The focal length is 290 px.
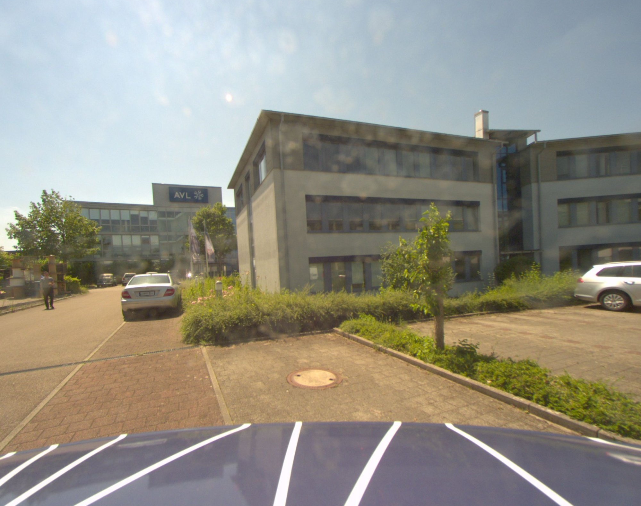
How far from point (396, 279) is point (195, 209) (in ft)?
138

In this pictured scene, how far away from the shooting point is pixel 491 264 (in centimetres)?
2026

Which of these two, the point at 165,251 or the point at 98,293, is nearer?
the point at 98,293

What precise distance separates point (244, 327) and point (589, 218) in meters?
25.5

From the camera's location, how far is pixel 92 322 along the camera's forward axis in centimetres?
908

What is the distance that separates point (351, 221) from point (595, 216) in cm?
1763

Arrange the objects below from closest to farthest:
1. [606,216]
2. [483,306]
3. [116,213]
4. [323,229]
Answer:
[483,306] → [323,229] → [606,216] → [116,213]

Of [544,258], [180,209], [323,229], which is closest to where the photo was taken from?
[323,229]

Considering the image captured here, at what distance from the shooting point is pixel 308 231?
15.4 m

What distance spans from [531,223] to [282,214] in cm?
1775

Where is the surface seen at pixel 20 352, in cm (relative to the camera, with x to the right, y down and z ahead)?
(-659, 216, 575)

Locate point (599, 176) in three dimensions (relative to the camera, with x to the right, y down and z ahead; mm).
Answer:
(18608, -4998, 21644)

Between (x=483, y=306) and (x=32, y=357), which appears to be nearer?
(x=32, y=357)

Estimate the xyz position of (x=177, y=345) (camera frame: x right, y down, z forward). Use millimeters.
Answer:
(-3149, 2007, 6007)

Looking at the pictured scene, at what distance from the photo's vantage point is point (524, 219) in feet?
72.9

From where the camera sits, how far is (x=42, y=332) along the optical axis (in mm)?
7768

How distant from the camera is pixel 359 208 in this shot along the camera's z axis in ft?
54.7

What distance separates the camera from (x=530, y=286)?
36.2 ft

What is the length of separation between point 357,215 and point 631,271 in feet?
34.6

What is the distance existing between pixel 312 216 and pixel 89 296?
17.8m

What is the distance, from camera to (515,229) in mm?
22690

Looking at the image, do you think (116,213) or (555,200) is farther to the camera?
(116,213)

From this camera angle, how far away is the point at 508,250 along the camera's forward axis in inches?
868
